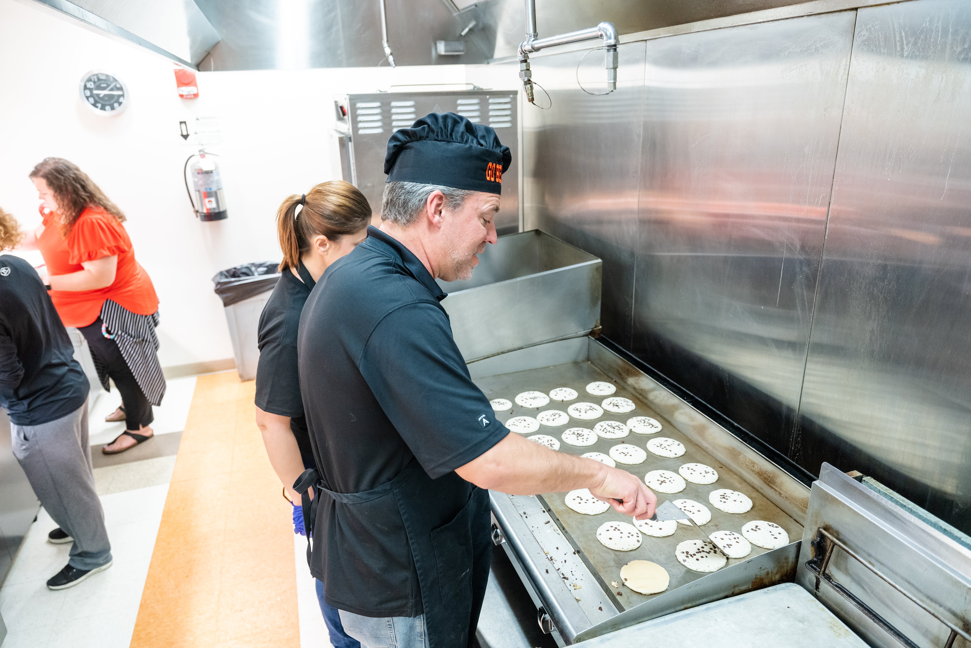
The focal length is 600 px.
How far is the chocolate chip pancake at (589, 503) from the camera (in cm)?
177.1
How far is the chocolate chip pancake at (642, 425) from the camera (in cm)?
212.9
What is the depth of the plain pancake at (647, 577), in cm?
146.6
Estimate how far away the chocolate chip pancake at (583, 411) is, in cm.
223.8
